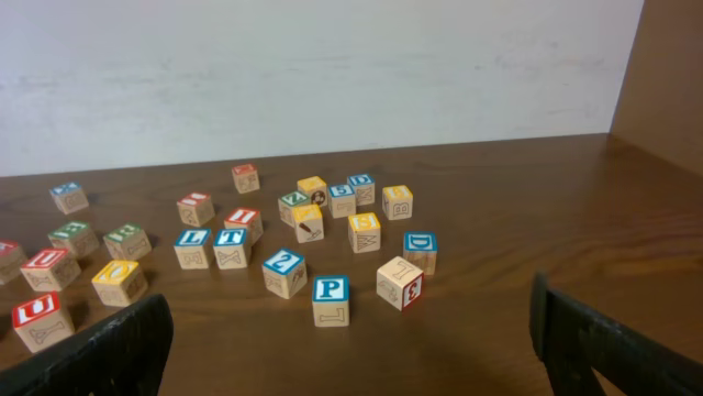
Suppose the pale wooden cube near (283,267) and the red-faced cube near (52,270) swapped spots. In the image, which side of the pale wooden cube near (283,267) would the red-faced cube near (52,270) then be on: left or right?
right
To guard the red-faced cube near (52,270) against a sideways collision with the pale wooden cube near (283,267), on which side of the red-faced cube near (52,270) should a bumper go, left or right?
right
